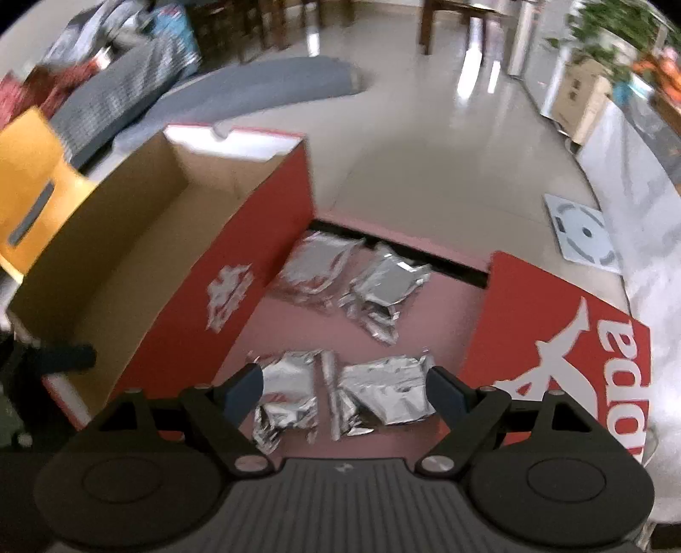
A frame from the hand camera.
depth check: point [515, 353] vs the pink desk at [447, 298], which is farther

the pink desk at [447, 298]

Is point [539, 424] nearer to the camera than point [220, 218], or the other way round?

point [539, 424]

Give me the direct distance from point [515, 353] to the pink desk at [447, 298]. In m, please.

0.098 m

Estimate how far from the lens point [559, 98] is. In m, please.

0.901 m

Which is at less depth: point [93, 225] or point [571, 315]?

point [571, 315]

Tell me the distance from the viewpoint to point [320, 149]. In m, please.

0.896 m

